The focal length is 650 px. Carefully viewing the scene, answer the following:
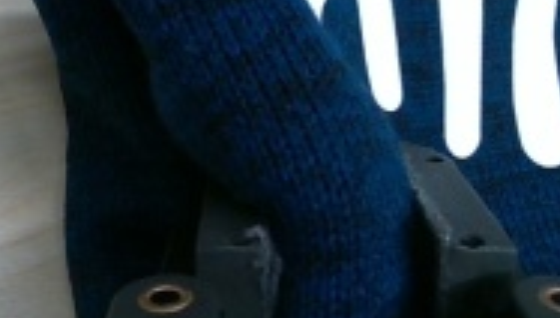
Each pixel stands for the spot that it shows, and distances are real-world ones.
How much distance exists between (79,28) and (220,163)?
0.092 ft

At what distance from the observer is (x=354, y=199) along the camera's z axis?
0.078 m

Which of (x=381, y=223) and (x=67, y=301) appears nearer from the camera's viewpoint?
(x=381, y=223)

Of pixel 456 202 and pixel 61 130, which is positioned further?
pixel 61 130

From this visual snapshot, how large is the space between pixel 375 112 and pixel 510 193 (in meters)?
0.036

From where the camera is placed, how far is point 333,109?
0.255 ft

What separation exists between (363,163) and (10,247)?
6.4cm

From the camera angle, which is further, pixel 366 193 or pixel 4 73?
pixel 4 73

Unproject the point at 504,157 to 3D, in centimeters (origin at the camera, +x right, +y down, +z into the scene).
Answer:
(3.6, 0.0, 10.6)

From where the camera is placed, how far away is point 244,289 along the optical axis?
0.077 metres

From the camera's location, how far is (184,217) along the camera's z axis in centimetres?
9.2

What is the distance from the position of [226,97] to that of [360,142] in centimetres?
1.7

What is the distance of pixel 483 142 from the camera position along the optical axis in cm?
10.4

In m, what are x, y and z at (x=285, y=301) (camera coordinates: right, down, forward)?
(0.001, 0.017, 0.080)

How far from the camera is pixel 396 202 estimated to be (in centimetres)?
8.1

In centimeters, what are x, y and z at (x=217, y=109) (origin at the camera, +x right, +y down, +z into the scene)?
(-0.7, -0.6, 7.6)

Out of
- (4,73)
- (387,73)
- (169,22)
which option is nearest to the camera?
(169,22)

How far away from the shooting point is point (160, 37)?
7.6 centimetres

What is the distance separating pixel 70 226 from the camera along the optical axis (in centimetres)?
9.5

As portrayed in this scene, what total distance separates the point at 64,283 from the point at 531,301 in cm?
6.9

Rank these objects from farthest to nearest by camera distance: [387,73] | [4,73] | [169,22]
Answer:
[4,73], [387,73], [169,22]

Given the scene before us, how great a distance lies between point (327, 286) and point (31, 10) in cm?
8.9

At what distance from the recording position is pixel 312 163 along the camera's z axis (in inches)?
3.05
